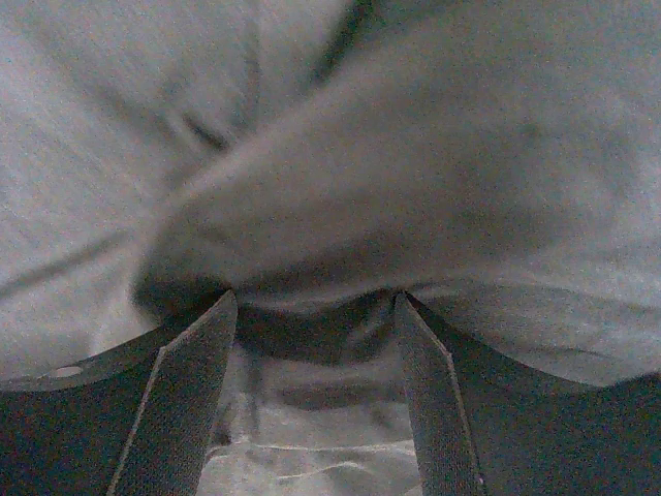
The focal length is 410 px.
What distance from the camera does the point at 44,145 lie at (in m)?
0.129

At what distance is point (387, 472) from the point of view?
0.592 feet

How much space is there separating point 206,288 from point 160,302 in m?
0.018

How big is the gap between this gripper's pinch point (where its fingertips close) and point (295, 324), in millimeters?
13

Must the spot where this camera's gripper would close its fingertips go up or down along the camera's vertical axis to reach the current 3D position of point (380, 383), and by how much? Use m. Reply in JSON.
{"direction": "down", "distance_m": 0.036}

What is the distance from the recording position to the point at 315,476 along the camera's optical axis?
0.179 m

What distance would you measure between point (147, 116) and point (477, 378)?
0.373 ft

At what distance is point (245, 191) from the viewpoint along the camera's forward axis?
0.423 ft

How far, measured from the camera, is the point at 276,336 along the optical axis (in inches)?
6.13

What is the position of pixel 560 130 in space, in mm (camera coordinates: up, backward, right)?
(34, -110, 63)

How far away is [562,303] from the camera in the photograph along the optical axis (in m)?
0.140

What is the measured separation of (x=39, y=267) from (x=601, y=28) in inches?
7.83

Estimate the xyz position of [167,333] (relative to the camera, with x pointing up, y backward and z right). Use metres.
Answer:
(-0.020, -0.101, -0.041)

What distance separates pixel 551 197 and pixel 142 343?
0.392ft

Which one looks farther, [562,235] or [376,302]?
[376,302]

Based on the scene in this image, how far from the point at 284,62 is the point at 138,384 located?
8.6 centimetres

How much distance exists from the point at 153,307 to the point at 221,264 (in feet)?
0.103

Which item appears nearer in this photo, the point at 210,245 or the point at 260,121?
the point at 260,121

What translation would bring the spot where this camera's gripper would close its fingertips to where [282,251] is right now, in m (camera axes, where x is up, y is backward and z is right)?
(0.017, 0.013, -0.010)

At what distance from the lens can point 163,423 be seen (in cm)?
8.8

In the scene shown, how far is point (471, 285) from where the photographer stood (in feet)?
0.460

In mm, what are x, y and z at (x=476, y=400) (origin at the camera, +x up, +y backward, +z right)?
(-25, -68, 25)

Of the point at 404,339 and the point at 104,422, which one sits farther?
the point at 404,339

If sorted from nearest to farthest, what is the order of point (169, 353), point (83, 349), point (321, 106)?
point (169, 353)
point (321, 106)
point (83, 349)

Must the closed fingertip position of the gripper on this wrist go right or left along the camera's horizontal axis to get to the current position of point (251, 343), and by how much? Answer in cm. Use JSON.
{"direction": "left", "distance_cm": 2.4}

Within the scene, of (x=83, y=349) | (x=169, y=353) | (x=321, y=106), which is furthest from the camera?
(x=83, y=349)

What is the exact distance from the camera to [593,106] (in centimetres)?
10.6
